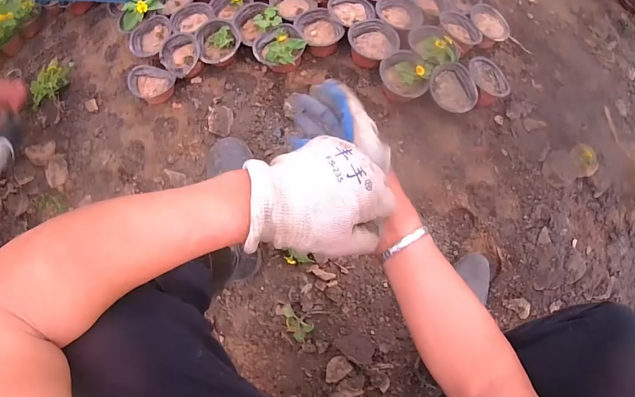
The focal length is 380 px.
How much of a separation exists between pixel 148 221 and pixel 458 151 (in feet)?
2.083

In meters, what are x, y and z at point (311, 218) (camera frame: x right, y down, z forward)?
(-0.004, 0.014, 0.256)

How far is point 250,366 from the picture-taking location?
0.630 meters

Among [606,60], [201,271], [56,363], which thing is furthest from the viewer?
[606,60]

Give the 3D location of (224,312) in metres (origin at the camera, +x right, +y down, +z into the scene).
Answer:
(-0.169, 0.206, 0.651)

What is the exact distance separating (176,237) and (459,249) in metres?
0.568

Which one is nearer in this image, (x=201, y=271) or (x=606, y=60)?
(x=201, y=271)

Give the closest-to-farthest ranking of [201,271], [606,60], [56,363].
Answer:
1. [56,363]
2. [201,271]
3. [606,60]

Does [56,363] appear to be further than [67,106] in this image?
No

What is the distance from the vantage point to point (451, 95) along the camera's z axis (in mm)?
688

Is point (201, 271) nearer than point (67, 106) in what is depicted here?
Yes

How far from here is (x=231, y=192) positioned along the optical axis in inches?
9.66

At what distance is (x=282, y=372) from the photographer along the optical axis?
62.6cm

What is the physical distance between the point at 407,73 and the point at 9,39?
1071 millimetres

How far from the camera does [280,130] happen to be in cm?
71.9

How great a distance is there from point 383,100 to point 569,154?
420 millimetres

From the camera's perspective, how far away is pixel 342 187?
0.854ft

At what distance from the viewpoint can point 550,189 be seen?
68.6 centimetres

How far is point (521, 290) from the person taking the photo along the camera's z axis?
0.643 m

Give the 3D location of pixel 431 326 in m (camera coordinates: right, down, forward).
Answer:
(0.105, 0.113, 0.316)

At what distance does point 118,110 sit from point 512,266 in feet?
2.927

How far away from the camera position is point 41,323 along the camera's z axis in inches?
6.71

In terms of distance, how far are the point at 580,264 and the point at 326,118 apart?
594mm
